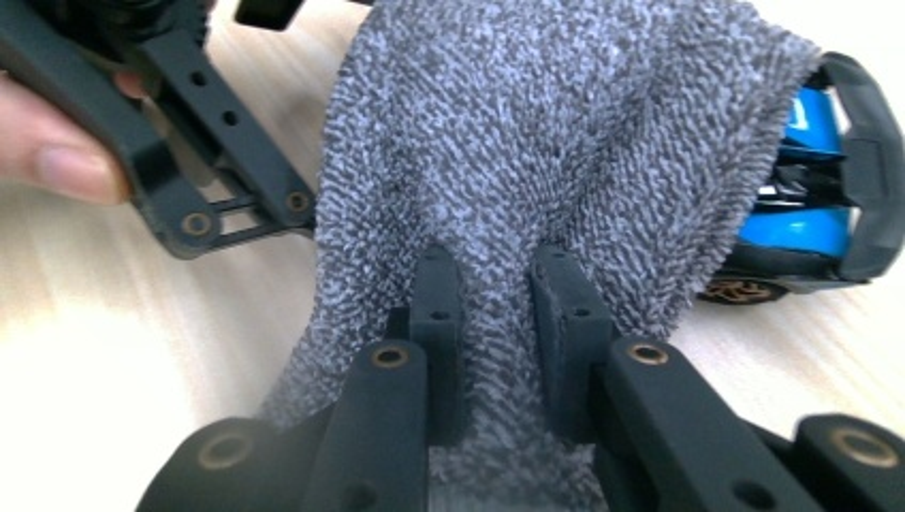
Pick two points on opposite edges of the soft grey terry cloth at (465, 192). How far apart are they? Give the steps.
True size ≈ 8.2 cm
Edge pixels: (326, 123), (689, 304)
Size in pixels = √((689 − 326)² + (304 − 123)²) = 406 px
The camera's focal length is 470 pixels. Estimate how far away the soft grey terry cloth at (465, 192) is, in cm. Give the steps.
Depth = focal length × true size ÷ size in pixels = 470 × 8.2 ÷ 406 = 9.5 cm
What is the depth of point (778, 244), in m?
0.114
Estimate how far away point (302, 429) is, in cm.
6.5
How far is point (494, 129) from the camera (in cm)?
11.4
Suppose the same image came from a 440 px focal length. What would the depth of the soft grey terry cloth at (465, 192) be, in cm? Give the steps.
Depth = focal length × true size ÷ size in pixels = 440 × 8.2 ÷ 406 = 8.9 cm
